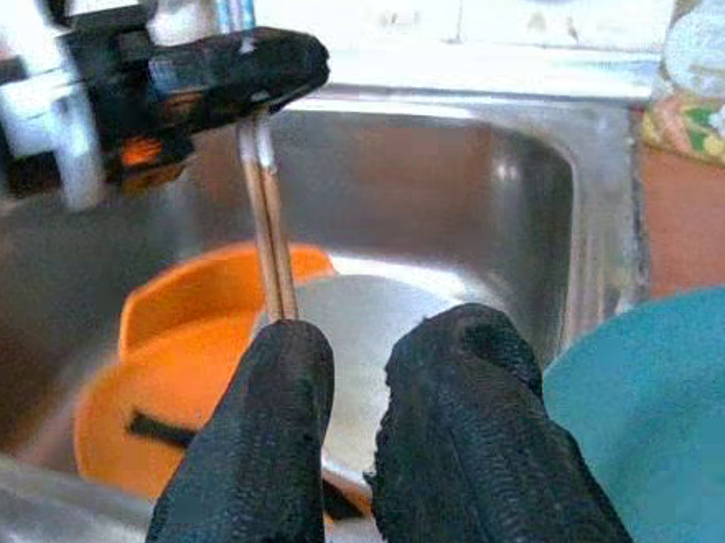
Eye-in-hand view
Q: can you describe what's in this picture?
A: two dark gripper fingers reach over a metal sink holding orange and whitish dishes, with a pair of thin sticks above them and a teal round item off to the right.
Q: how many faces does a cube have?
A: six faces
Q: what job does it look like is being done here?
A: it looks like dishes are being handled in a kitchen sink, maybe for washing up.
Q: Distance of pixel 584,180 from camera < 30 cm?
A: Nope
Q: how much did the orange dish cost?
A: can't tell that from a photo
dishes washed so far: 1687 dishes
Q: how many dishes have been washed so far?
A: 1687 dishes
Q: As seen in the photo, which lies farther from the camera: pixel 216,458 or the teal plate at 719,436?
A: The teal plate at 719,436
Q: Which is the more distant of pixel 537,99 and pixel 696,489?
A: Pixel 537,99
